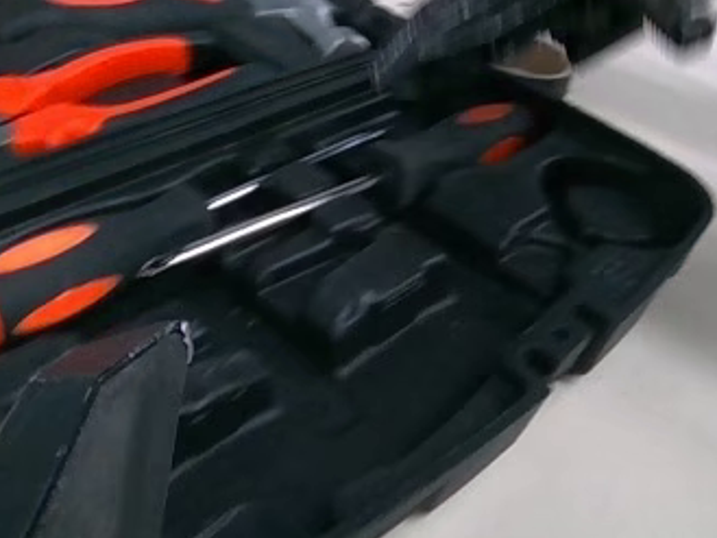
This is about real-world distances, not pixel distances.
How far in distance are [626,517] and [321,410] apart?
8.3cm

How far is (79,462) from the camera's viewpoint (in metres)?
0.070

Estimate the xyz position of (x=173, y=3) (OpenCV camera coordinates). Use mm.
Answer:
(-72, -103, 339)

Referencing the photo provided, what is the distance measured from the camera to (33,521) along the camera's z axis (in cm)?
6.3

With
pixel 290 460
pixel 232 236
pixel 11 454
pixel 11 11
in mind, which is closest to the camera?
pixel 11 454

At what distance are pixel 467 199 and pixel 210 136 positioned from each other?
0.084 m

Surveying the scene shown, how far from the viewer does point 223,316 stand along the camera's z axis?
23.2cm

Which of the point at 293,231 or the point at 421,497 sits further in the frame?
the point at 293,231

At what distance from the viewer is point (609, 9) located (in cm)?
29.3

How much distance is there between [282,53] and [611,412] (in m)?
0.179

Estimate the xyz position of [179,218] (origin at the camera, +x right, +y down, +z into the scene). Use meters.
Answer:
(-0.050, -0.014, 0.245)

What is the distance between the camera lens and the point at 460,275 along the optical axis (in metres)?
0.264

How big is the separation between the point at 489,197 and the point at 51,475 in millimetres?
230

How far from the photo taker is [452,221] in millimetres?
273

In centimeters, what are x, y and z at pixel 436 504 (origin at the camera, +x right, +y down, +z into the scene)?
(1.9, 5.8, 20.7)

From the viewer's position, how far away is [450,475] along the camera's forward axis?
20.0cm

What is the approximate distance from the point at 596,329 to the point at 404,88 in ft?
0.403

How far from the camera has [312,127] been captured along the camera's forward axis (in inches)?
11.58

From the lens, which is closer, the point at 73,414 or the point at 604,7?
the point at 73,414

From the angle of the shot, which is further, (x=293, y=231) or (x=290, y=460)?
(x=293, y=231)

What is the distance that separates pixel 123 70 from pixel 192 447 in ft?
0.525

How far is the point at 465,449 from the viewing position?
20.1cm

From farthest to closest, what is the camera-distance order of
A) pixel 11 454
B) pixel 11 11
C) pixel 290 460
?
pixel 11 11, pixel 290 460, pixel 11 454
